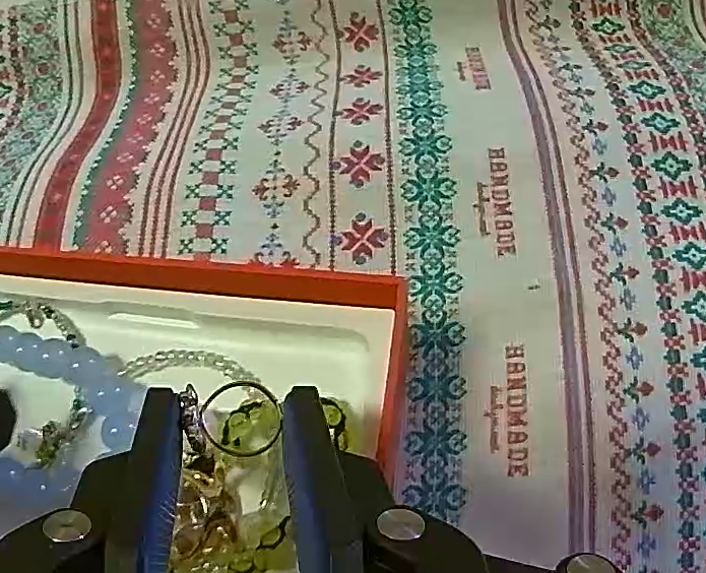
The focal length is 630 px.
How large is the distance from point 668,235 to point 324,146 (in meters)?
0.134

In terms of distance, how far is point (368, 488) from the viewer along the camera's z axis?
9.2cm

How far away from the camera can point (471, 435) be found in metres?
0.189

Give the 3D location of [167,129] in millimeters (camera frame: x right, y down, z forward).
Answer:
(-81, -69, 262)

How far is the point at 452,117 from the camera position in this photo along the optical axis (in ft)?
0.773

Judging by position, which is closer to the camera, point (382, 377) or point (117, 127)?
point (382, 377)

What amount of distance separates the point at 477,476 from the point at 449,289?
62 mm

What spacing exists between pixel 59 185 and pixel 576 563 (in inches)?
9.77

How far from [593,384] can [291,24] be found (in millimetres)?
204

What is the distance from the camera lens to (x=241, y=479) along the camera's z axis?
146 mm

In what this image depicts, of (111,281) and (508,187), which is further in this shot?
(508,187)

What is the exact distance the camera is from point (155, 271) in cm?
16.6

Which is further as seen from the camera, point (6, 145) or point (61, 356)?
point (6, 145)

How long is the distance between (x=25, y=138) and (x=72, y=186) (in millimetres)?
61

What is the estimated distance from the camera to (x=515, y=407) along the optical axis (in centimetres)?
18.9

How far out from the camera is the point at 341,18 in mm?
271

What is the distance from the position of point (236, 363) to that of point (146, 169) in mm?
118

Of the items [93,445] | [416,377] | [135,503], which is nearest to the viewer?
[135,503]

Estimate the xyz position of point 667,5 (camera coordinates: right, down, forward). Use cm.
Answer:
(15.7, -12.8, 25.3)

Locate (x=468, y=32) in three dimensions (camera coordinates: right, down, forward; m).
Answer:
(0.056, -0.114, 0.268)

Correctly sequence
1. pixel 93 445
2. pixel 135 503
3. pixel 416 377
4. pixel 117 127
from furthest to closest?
1. pixel 117 127
2. pixel 416 377
3. pixel 93 445
4. pixel 135 503

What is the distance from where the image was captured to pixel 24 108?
0.953 ft

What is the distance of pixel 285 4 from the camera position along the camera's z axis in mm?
269
